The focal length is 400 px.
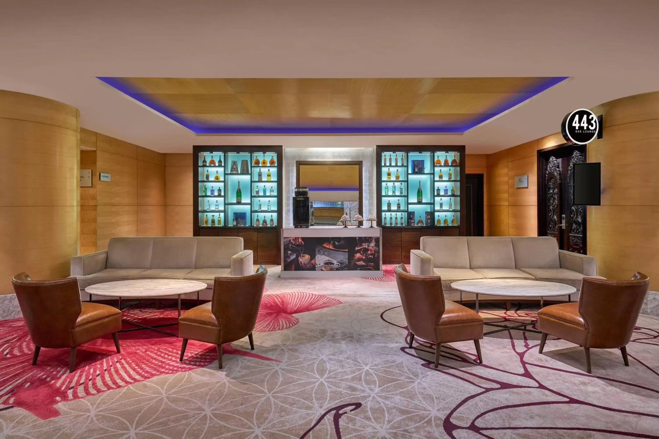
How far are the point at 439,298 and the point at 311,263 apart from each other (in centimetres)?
461

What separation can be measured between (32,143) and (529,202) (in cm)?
974

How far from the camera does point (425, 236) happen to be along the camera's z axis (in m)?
9.45

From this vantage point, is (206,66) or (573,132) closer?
(206,66)

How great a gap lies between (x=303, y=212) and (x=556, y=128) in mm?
5239

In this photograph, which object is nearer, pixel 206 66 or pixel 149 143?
pixel 206 66

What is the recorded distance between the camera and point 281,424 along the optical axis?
8.91ft

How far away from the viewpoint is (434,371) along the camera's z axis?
3559mm

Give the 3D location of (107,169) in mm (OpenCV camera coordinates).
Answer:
(-4865, -1093, 8727)

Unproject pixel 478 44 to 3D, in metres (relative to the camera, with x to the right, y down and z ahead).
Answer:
(1.43, -1.69, 3.83)

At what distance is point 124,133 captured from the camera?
27.5ft

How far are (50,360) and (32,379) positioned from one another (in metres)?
0.46

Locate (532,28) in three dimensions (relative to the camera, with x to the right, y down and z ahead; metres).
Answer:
(1.77, -1.67, 3.48)

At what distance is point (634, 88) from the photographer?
5.27 meters

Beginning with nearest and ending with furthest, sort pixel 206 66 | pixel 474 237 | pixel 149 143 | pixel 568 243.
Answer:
pixel 206 66, pixel 474 237, pixel 568 243, pixel 149 143

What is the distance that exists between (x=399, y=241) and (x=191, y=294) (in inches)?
207

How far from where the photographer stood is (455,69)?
14.9ft

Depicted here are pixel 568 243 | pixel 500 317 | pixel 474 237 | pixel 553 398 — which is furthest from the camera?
pixel 568 243

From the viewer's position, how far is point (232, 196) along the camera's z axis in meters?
9.91

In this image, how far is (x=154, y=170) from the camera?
36.3 feet

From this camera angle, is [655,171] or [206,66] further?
[655,171]

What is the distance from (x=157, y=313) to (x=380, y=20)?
469 centimetres

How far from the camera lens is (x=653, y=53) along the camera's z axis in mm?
4004
